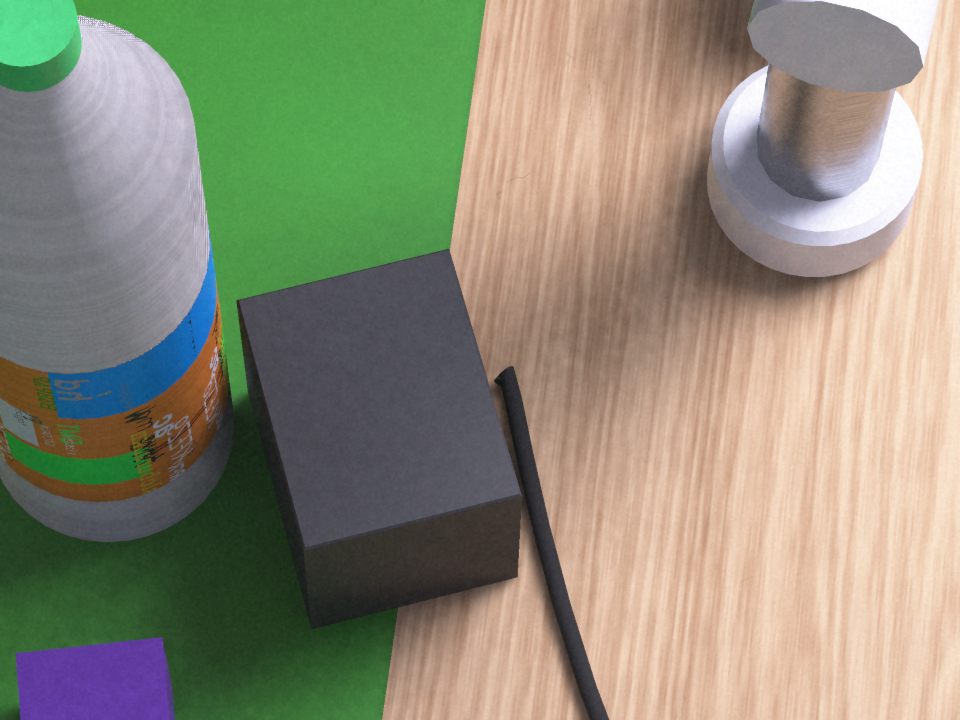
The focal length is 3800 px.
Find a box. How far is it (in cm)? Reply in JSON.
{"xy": [381, 438], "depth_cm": 127.9}
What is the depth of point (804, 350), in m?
1.382
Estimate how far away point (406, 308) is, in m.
1.298
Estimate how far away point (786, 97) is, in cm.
130.9
